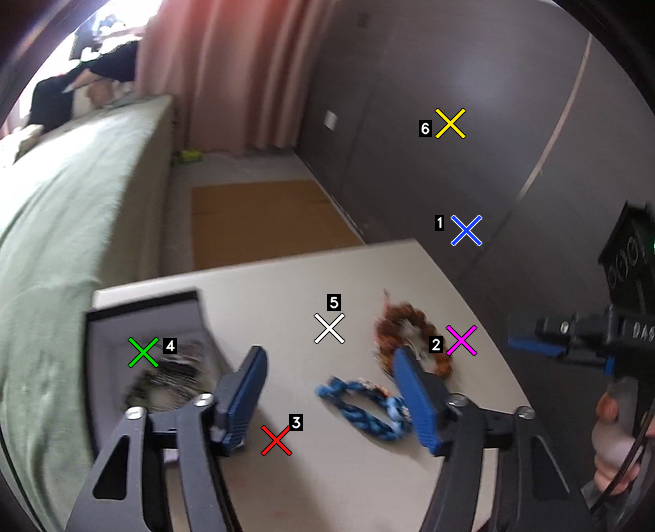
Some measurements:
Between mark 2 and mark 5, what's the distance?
16.2 cm

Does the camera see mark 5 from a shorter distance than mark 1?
Yes

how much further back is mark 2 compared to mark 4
10.0 cm

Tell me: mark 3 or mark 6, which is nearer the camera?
Mark 3

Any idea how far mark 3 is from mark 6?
82.3 cm

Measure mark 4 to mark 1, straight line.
74.6 cm

